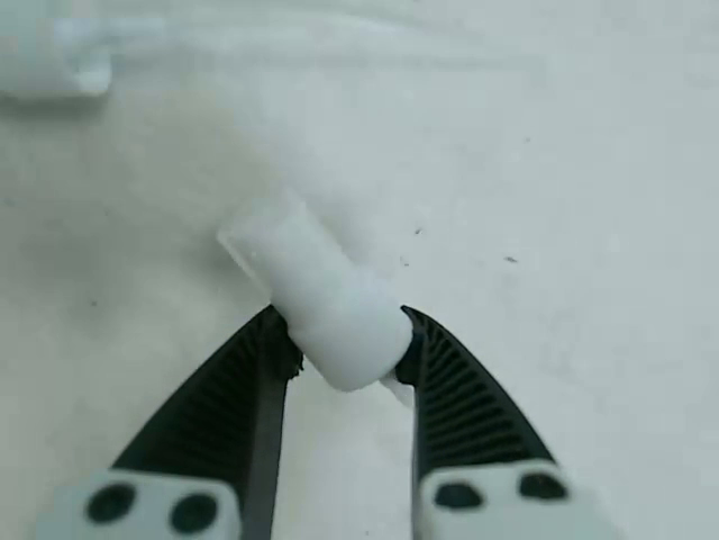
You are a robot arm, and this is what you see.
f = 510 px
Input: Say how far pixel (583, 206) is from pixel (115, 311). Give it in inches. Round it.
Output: About 5in apart.
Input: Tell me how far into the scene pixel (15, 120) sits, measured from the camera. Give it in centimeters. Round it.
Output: Its depth is about 13cm.
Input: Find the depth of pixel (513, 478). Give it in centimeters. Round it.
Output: 8cm from the camera.
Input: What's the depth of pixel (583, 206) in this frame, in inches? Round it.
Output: That's 6in.
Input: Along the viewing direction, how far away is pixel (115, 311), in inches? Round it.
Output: Depth: 6in.
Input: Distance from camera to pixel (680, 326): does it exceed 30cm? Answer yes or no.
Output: No.
